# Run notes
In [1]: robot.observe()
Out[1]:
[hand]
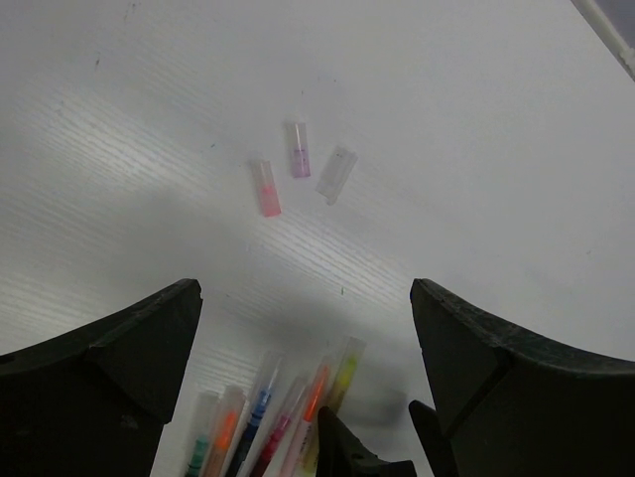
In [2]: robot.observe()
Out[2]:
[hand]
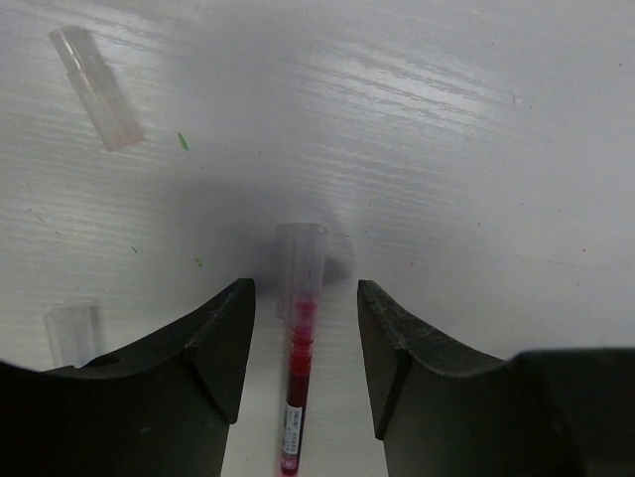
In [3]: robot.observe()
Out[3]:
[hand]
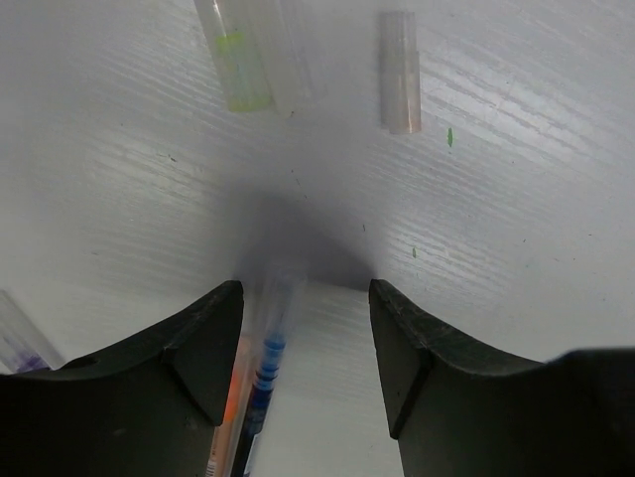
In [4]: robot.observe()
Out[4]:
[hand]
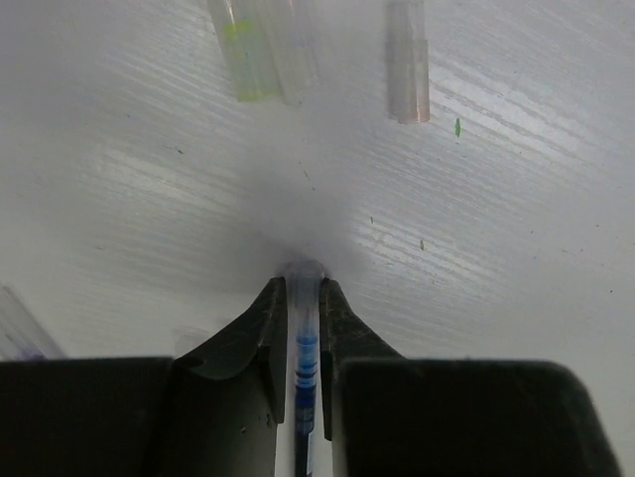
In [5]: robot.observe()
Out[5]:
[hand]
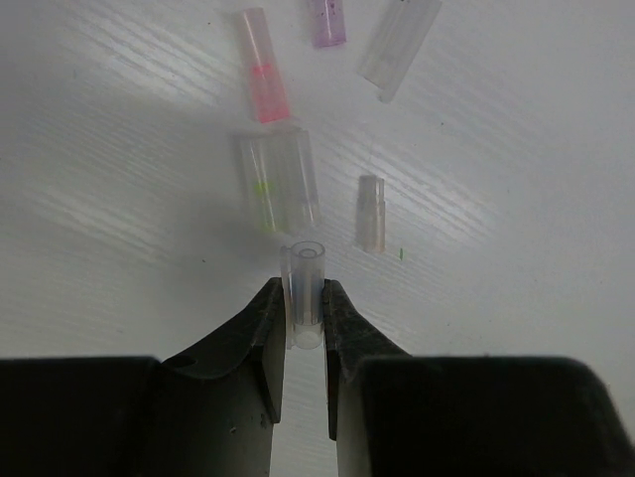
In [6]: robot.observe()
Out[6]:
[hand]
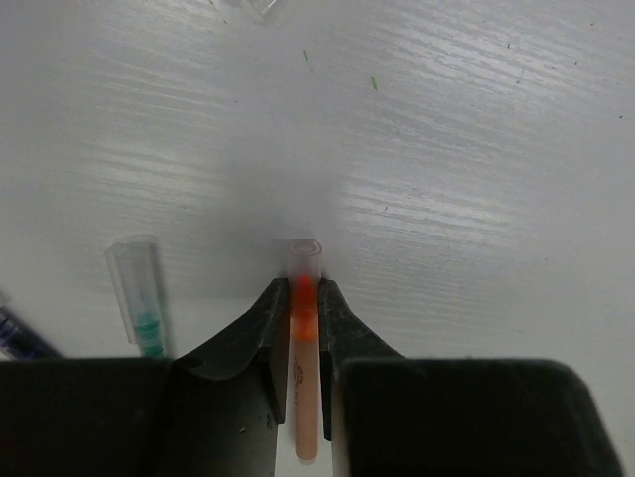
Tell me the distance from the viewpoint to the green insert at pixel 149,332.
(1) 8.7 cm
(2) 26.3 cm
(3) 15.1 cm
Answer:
(3) 15.1 cm
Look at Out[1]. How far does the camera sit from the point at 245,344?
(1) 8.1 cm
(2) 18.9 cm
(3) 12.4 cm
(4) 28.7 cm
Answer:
(4) 28.7 cm
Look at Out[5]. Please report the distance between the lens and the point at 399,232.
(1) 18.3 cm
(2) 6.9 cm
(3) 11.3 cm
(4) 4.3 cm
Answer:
(1) 18.3 cm
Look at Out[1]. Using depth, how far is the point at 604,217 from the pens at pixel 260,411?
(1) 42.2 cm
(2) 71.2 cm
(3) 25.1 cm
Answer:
(1) 42.2 cm
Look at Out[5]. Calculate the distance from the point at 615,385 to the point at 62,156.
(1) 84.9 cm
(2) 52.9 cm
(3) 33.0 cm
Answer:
(3) 33.0 cm
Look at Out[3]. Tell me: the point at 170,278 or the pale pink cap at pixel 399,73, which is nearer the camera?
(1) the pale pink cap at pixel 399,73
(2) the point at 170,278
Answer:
(1) the pale pink cap at pixel 399,73
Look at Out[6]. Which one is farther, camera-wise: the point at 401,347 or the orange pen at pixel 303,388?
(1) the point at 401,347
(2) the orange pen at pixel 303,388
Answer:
(1) the point at 401,347
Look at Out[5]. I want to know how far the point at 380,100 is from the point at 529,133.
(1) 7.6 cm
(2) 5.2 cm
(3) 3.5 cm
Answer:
(1) 7.6 cm
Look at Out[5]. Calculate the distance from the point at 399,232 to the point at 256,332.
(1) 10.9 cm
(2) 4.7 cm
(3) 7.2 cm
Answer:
(1) 10.9 cm
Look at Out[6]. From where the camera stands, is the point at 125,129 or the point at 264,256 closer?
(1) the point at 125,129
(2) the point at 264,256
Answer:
(1) the point at 125,129
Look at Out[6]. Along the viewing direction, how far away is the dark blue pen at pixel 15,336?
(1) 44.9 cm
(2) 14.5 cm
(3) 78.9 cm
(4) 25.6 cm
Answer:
(2) 14.5 cm
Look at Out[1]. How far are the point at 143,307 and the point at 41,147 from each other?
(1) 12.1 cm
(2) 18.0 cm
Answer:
(2) 18.0 cm
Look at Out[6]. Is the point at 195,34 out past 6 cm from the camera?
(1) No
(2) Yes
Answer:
(2) Yes
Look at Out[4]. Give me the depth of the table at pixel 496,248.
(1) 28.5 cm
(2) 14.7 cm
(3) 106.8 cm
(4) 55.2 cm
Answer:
(2) 14.7 cm
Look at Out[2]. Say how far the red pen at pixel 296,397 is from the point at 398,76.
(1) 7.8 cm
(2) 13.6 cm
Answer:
(2) 13.6 cm
